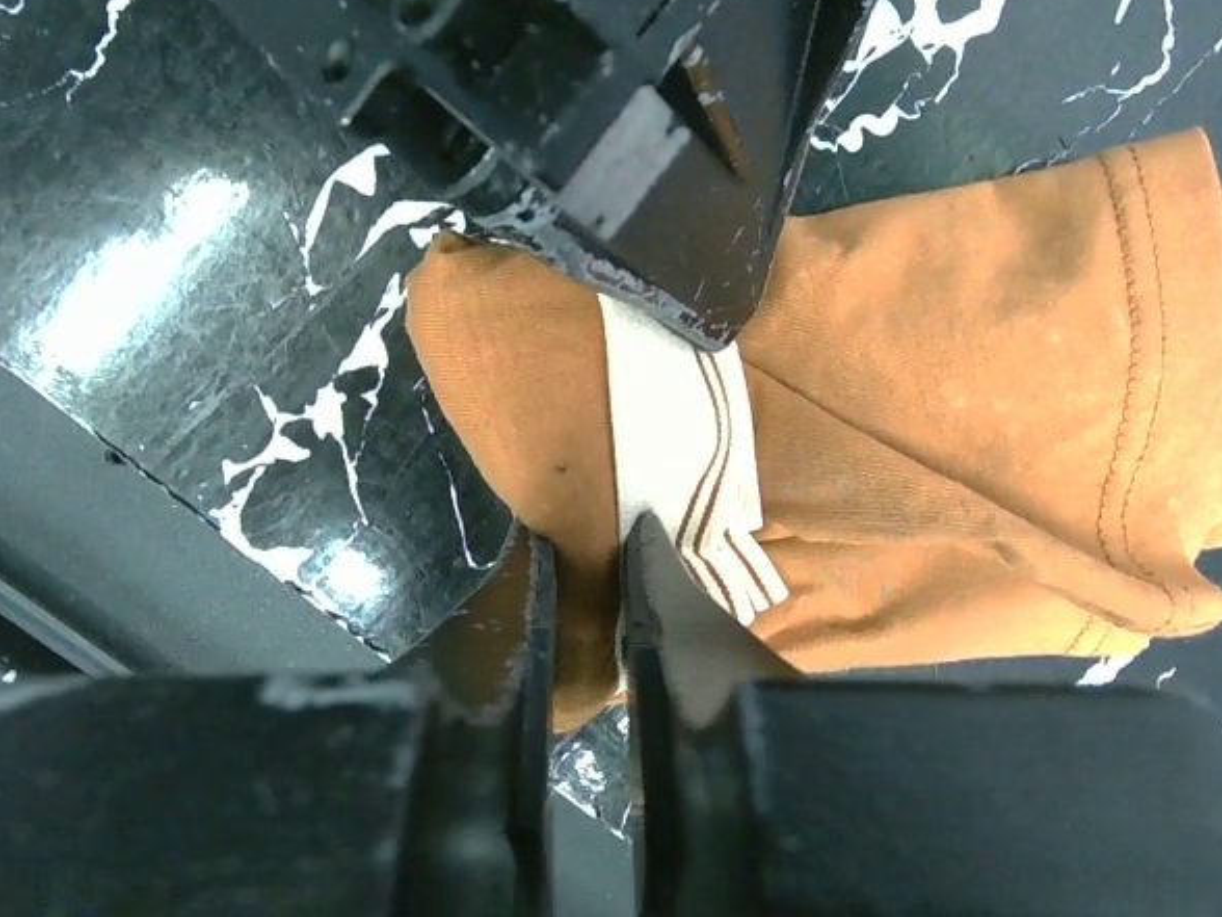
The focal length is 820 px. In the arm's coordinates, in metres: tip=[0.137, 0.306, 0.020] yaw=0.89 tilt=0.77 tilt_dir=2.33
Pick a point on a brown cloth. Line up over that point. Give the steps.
Brown cloth: at (1004, 387)
Where the gripper would land: (595, 532)
Gap right in the image: about 0.074 m
Gap up in the image: about 0.026 m
Image right, in the arm's axes = (cos(yaw), sin(yaw)) = (cos(0.89), sin(0.89)) = (0.629, 0.777)
Image up, in the arm's axes = (-sin(yaw), cos(yaw)) = (-0.777, 0.629)
Move = gap right * image right + gap up * image up = 0.074 * (0.629, 0.777) + 0.026 * (-0.777, 0.629) = (0.026, 0.074) m
New position = tip + move = (0.137, 0.306) + (0.026, 0.074) = (0.163, 0.380) m
Distance to move = sqrt(0.026^2 + 0.074^2) = 0.078 m
Already lined up (within 0.02 m)? 0.078 >= 0.02, so no
